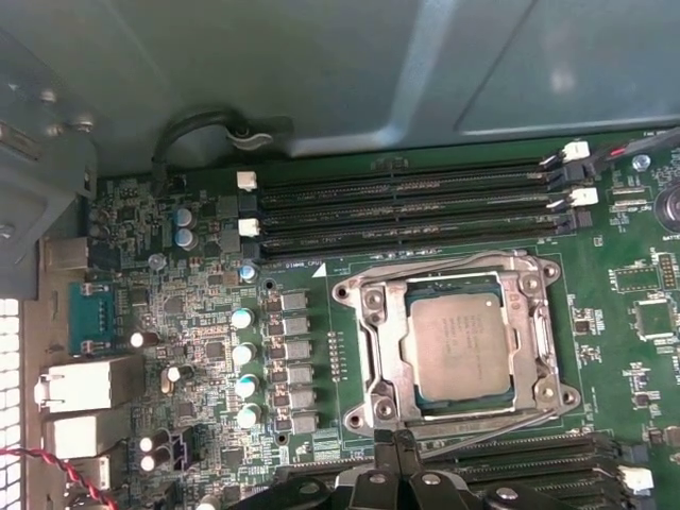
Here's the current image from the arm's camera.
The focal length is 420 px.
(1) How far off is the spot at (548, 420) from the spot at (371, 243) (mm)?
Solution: around 109 mm
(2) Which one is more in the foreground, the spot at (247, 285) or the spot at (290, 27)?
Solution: the spot at (290, 27)
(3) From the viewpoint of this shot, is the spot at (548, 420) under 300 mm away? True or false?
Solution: true
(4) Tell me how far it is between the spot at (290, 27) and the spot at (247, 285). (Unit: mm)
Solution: around 109 mm
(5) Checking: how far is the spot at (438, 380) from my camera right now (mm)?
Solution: around 177 mm
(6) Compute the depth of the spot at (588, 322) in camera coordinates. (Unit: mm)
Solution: around 188 mm
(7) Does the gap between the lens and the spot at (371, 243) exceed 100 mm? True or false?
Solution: true
